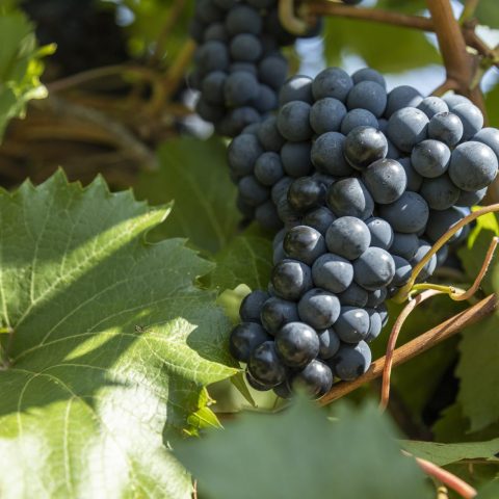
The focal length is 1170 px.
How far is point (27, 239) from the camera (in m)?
0.400
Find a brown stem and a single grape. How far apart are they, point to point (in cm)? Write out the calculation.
Brown stem: at (417, 346), depth ≈ 37.3 cm
Single grape: at (406, 213), depth ≈ 36.6 cm
Gap in the image plane ≈ 4.2 cm
Depth gap = 37.3 − 36.6 = 0.7 cm
Distance = √(gap in the image plane² + depth gap²) = √(4.2² + 0.7²) = 4.3 cm
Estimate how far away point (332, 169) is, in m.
0.373
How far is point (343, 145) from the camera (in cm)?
37.1
